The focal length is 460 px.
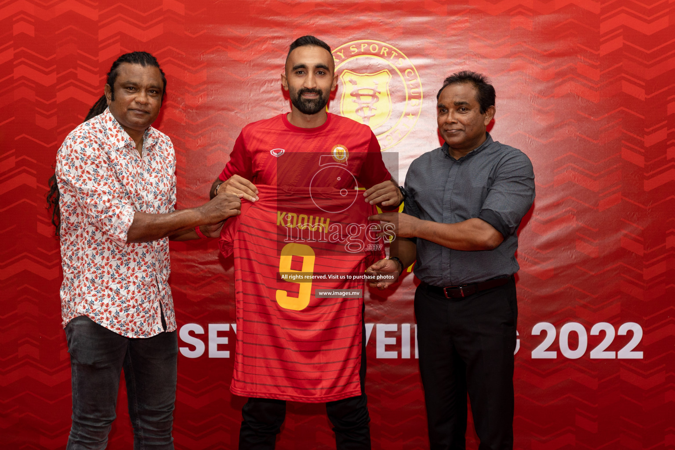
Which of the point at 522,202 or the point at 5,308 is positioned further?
the point at 5,308

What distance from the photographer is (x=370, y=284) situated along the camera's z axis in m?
2.01

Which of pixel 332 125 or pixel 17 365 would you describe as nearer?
pixel 332 125

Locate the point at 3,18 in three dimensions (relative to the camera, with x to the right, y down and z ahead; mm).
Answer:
(-1973, -1219, 2689)

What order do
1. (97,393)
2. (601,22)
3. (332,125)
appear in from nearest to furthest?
(97,393) → (332,125) → (601,22)

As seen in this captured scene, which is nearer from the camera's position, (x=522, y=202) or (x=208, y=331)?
(x=522, y=202)

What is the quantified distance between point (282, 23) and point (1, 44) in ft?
5.47

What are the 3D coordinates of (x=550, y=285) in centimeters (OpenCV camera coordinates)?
(128, 36, 273)

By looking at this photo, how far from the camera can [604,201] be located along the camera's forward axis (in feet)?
8.85

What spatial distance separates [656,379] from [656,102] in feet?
5.42

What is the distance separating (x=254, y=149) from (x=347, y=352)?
945 millimetres

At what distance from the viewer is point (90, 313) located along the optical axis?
1.65 m

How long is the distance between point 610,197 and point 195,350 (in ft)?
8.69

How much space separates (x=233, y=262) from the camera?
9.18 ft

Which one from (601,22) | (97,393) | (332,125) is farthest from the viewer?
(601,22)

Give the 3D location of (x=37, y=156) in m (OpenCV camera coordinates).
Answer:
(-1.80, -0.41, 2.72)

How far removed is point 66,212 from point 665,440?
3445 mm

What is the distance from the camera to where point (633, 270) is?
270 cm

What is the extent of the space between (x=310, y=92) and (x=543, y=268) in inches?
69.6

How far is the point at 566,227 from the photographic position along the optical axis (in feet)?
8.92

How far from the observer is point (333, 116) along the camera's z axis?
206 centimetres

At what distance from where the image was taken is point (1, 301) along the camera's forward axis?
8.98 ft

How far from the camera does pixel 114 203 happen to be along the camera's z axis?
5.35 ft
